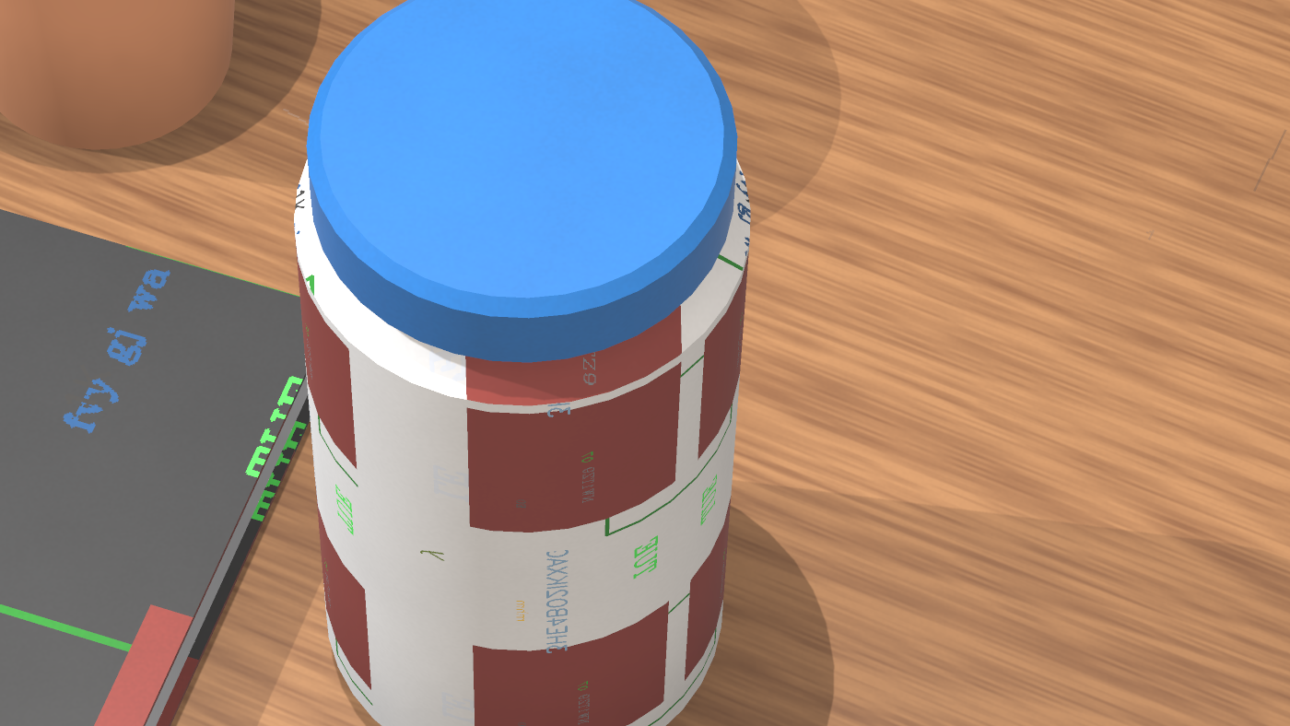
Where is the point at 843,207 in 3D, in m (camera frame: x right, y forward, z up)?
(0.036, 0.752, 0.028)

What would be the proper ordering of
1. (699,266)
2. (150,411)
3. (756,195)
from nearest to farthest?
(699,266)
(150,411)
(756,195)

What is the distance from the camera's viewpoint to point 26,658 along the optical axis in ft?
2.225

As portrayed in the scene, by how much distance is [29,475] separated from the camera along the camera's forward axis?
2.290ft

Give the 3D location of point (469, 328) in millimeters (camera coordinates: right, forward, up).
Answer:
(-24, 577, 5)

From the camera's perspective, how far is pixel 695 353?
59.6 cm

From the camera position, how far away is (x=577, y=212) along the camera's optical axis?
1.906 feet

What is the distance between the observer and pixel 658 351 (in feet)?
1.937

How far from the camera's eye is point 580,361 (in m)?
0.586

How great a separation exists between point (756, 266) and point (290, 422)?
90 mm

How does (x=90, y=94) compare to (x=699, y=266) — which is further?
(x=90, y=94)

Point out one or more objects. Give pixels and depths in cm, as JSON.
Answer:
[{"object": "jar", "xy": [522, 360], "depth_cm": 58.2}]

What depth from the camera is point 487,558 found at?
24.48 inches

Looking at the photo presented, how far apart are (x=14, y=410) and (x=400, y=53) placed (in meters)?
0.141

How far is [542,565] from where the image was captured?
2.044 feet

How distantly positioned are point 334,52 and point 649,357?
0.646 feet

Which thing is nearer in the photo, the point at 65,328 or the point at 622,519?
the point at 622,519

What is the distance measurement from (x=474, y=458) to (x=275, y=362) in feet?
0.394
